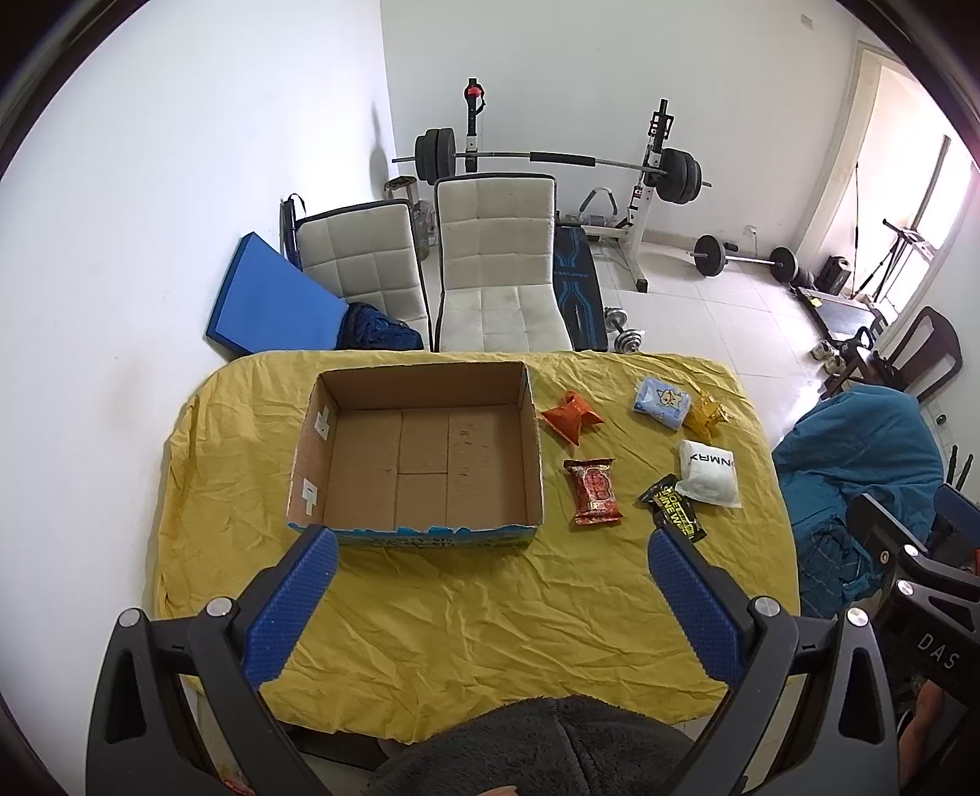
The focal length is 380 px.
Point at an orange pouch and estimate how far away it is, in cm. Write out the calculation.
Location: (571, 418)
Edges: (556, 432), (587, 403)
Span in the image = √((587 − 556)² + (432 − 403)²) = 42 px
True span ≈ 7.2 cm
Distance from the camera = focal length × true span / span in the image = 380 × 7.2 / 42 = 65.1 cm
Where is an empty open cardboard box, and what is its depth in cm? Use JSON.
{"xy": [423, 453], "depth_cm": 59.4}
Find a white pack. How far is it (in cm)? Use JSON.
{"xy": [708, 473], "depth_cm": 53.7}
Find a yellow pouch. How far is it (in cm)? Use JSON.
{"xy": [704, 415], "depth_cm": 60.4}
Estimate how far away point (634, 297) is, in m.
1.94
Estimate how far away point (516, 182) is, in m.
1.02
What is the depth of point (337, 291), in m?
1.09
